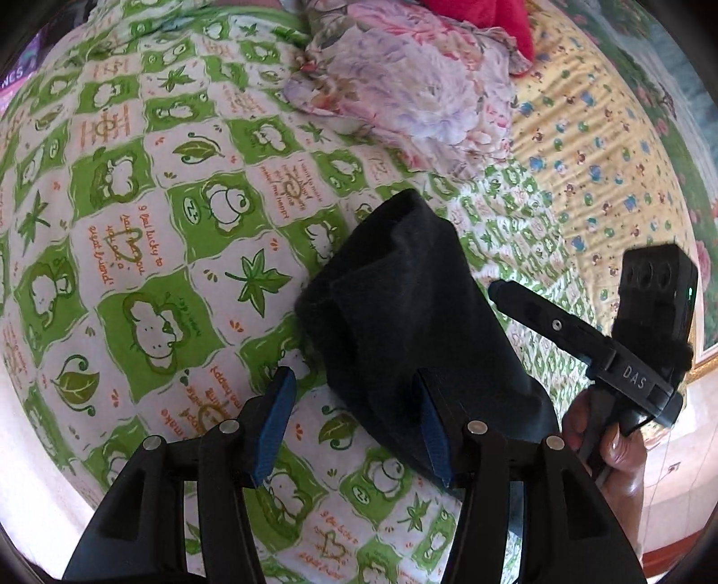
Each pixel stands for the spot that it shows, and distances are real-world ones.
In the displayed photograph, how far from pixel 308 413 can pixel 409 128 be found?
0.909 ft

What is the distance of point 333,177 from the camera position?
0.552 ft

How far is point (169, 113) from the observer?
0.11 m

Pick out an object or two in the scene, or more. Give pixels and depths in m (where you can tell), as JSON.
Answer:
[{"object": "pants", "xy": [417, 314]}, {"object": "floral quilt", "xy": [417, 94], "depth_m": 0.218}, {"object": "yellow printed sheet", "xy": [597, 148]}, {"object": "red cushion", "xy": [485, 17]}, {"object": "green-and-white printed bedsheet", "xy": [134, 234], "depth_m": 0.087}]

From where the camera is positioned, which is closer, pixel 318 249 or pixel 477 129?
pixel 318 249

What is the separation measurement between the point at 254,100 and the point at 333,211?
0.346 ft

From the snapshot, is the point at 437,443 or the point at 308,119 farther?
the point at 308,119

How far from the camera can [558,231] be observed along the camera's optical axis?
46.3cm

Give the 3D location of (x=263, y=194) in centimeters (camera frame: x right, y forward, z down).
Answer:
(-4.7, 13.1, -5.6)

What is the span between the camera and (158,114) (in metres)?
0.10

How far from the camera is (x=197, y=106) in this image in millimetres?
118

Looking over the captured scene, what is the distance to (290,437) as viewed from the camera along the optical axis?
0.10 m

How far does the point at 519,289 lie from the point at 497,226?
262 mm

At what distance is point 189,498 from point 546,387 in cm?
43.6

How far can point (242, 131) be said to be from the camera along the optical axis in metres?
0.13

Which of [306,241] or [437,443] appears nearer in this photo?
[437,443]

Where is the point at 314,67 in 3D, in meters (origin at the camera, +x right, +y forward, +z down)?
(-0.036, 0.189, -0.220)

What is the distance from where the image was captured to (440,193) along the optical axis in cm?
25.8
